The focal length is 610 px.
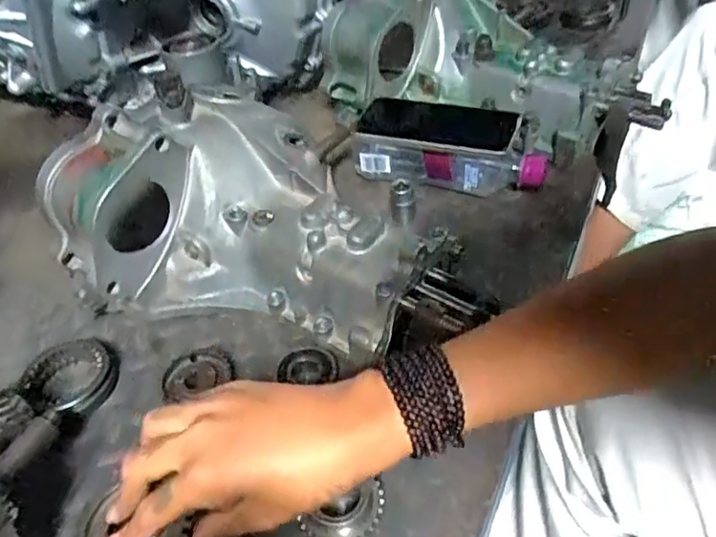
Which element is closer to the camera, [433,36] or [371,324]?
[371,324]

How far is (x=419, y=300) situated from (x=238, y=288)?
0.172 m

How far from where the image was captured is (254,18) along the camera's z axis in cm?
68.4

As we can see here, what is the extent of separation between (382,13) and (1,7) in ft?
1.300

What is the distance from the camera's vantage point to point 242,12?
685 millimetres

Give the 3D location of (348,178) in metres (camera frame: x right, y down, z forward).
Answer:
(-0.011, -0.104, 0.703)

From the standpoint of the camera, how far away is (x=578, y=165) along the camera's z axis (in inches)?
24.83

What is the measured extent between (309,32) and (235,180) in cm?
25.6

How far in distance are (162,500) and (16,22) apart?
554mm

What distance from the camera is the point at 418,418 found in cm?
34.3

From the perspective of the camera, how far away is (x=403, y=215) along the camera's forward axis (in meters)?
0.640

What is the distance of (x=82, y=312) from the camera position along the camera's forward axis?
1.846 feet

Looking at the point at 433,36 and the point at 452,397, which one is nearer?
the point at 452,397

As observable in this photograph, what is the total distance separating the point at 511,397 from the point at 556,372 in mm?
31

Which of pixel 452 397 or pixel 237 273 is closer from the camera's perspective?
pixel 452 397

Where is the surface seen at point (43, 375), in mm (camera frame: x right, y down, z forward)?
(-261, 88, 504)

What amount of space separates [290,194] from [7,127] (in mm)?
637

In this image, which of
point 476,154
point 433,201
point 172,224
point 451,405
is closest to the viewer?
point 451,405

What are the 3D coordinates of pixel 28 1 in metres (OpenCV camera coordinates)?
(-0.335, -0.272, 0.618)

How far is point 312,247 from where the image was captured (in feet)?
1.585

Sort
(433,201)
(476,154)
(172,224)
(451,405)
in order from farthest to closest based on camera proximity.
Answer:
(433,201)
(476,154)
(172,224)
(451,405)

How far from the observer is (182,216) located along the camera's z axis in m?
0.518

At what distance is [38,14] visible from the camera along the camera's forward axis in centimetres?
63.2
